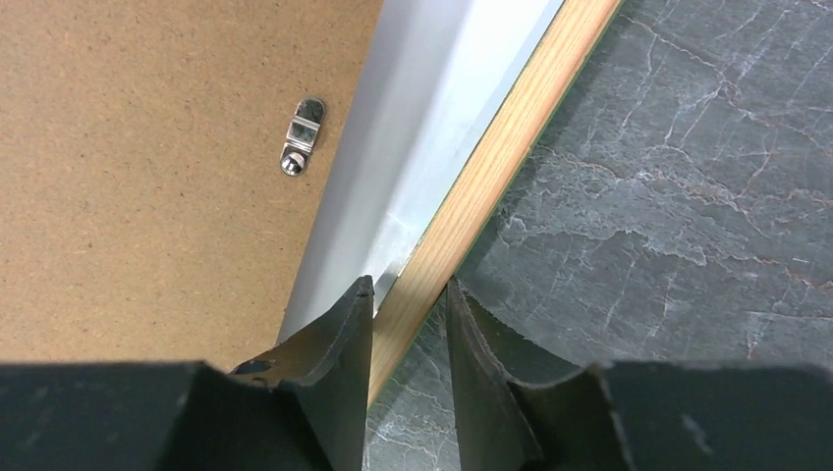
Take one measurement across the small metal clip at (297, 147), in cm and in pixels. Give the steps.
Physical span ≈ 2.4 cm
Edges: (288, 175), (314, 98)
Span in the image = √((314 − 288)² + (175 − 98)²) = 81 px
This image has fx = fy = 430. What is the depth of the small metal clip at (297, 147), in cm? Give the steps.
Distance = focal length × physical span / span in the image = 430 × 2.4 / 81 = 12.7 cm
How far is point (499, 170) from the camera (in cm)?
13.7
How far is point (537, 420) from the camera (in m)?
0.047
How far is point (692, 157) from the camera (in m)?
0.144
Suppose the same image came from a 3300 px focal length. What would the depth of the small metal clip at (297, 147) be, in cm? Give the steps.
Distance = focal length × physical span / span in the image = 3300 × 2.4 / 81 = 97.8 cm
